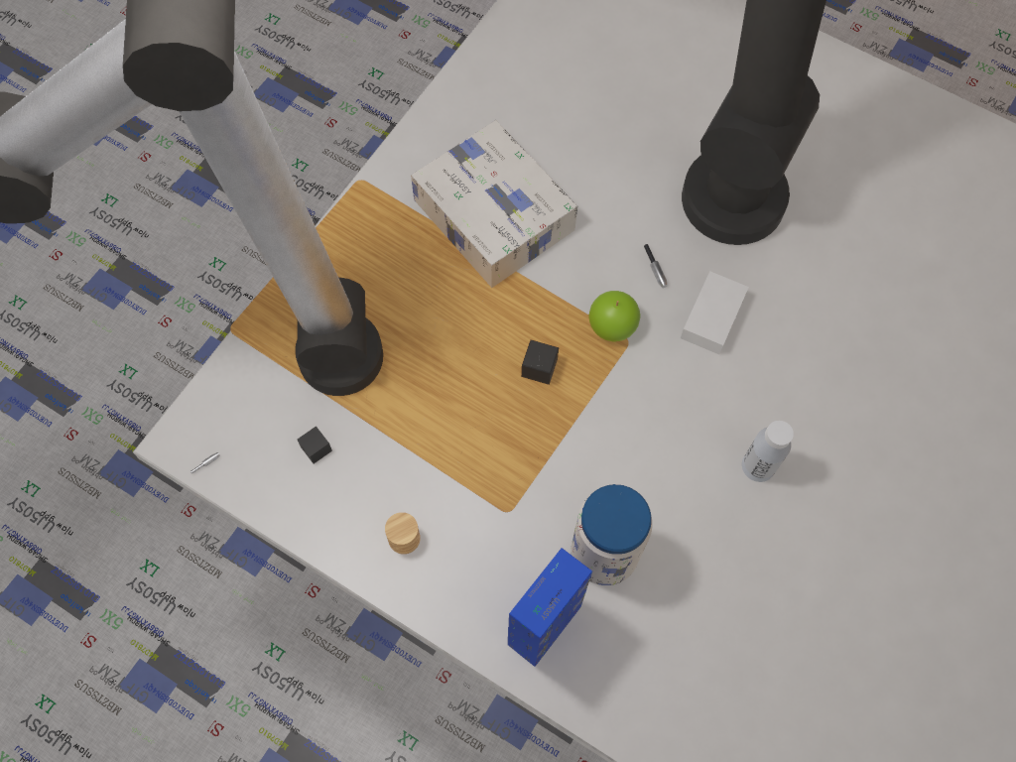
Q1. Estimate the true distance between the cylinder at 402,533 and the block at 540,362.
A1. 0.27 m.

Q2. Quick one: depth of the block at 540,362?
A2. 1.42 m.

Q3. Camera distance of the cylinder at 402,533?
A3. 1.32 m.

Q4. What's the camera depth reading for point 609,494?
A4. 1.23 m.

